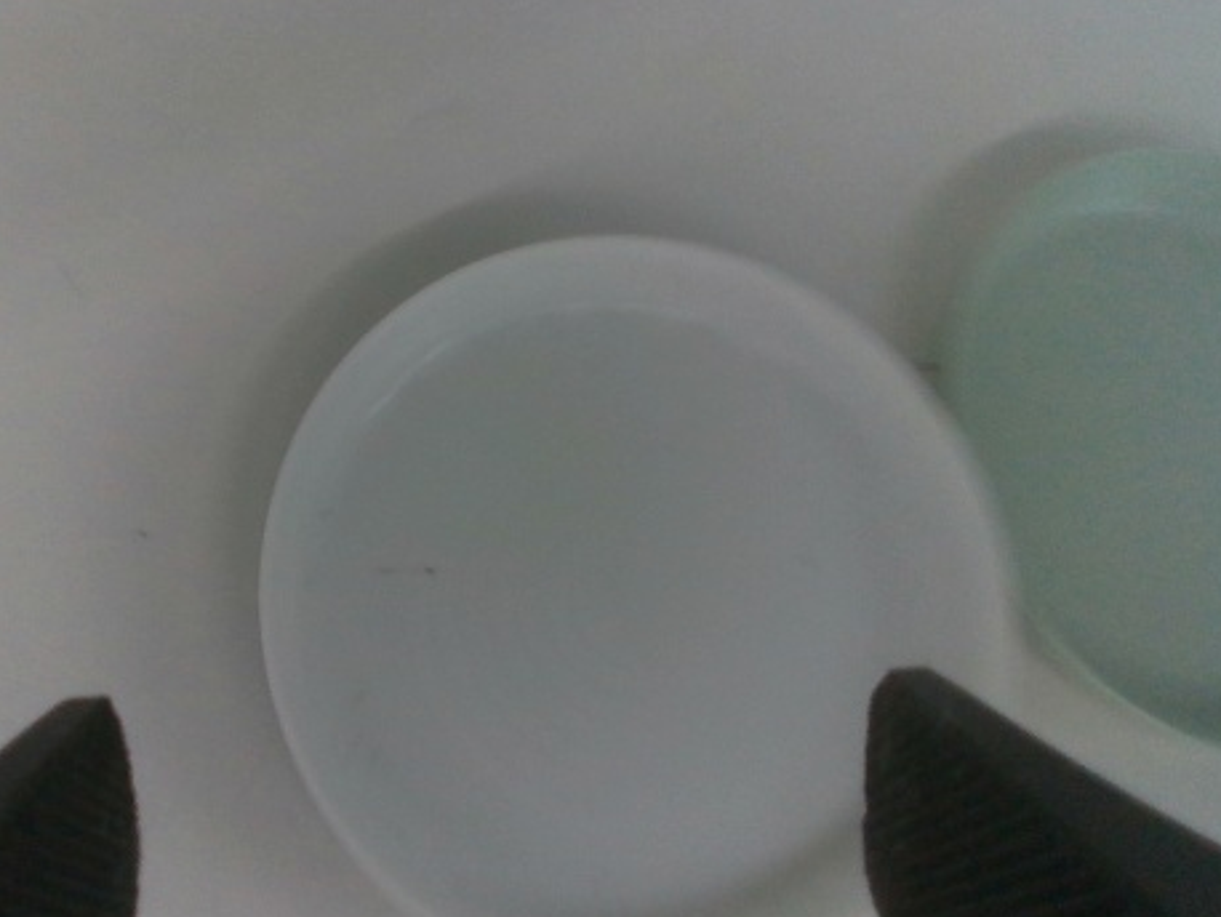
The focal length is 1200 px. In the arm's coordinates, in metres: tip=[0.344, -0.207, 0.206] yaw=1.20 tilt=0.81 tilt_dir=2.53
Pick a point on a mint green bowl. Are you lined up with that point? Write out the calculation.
Mint green bowl: at (1134, 337)
Going straight down, the gripper lands at: (328, 898)
Error right in the picture ≈ 0.248 m
Error up in the picture ≈ 0.159 m
Picture right, in the arm's axes = (cos(yaw), sin(yaw)) = (cos(1.20), sin(1.20)) = (0.362, 0.932)
Picture up, in the arm's axes = (-sin(yaw), cos(yaw)) = (-0.932, 0.362)
Move = error right × picture right + error up × picture up = 0.248 × (0.362, 0.932) + 0.159 × (-0.932, 0.362) = (-0.058, 0.289) m
New position = tip + move = (0.344, -0.207) + (-0.058, 0.289) = (0.286, 0.082) m
Length of the move = √((-0.058)² + 0.289²) = 0.295 m
Lined up (within 0.02 m)? 0.295 ≥ 0.02, so no
